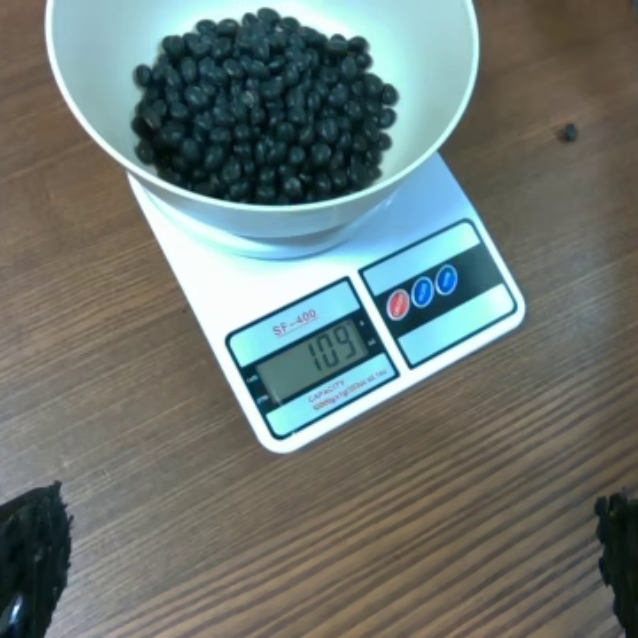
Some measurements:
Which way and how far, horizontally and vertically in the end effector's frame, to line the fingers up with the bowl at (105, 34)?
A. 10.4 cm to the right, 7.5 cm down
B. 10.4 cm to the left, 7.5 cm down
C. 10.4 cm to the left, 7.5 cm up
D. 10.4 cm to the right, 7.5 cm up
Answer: C.
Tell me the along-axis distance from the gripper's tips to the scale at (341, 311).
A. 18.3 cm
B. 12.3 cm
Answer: A.
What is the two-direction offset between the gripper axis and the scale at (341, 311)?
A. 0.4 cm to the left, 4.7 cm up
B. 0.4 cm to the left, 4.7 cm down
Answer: B.
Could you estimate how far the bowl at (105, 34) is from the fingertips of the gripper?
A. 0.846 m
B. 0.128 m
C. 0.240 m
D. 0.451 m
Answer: C.
